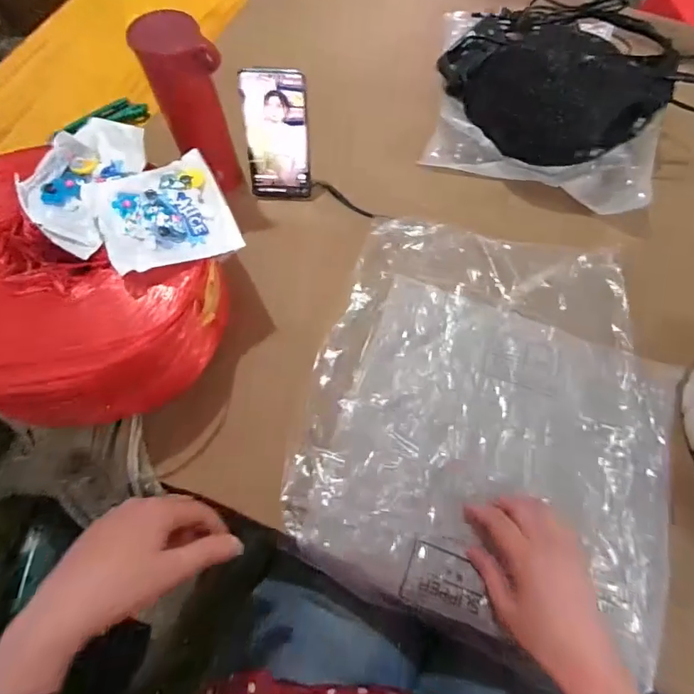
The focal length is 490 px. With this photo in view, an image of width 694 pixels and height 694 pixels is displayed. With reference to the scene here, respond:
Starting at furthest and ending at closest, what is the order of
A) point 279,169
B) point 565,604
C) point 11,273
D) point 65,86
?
point 65,86
point 279,169
point 11,273
point 565,604

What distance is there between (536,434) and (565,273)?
195mm

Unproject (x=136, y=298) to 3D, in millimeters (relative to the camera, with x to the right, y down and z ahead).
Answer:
(-188, -48, 456)

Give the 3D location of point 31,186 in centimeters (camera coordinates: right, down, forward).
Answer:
(-30.7, -16.1, 48.2)

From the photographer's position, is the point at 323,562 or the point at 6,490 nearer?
the point at 323,562

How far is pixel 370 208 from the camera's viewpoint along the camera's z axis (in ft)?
2.236

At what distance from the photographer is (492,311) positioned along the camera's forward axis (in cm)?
56.7

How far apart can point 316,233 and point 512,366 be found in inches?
11.39

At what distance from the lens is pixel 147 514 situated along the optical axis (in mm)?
405

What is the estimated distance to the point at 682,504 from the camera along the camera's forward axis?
513mm

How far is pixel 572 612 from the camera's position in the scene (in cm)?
41.1

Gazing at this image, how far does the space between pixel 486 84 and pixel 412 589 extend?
0.647m

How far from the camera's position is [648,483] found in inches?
19.53

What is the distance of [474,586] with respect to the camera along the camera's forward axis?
0.480m

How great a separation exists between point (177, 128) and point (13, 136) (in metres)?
0.360

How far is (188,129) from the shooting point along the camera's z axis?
20.42 inches

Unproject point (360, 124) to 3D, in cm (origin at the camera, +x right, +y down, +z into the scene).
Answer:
(2.2, -35.3, 72.5)

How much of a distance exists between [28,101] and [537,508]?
2.913 ft

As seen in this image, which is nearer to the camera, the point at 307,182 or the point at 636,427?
the point at 636,427

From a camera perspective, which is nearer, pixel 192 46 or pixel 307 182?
pixel 192 46

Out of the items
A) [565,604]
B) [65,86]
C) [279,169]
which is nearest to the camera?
[565,604]

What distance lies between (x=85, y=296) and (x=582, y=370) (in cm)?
50.6

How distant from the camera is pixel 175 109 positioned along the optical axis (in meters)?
0.503
